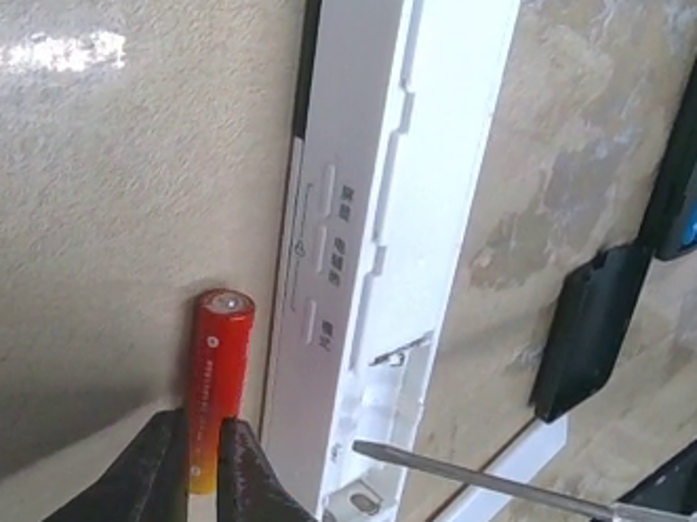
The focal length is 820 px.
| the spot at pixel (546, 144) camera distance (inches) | 8.3 |
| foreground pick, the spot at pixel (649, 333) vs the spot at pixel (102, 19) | spot at pixel (102, 19) |
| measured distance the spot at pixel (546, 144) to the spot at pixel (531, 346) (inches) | 2.9 |
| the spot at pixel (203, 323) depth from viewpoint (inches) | 5.7 |
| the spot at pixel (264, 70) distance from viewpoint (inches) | 5.4 |
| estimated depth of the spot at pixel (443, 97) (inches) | 5.4 |
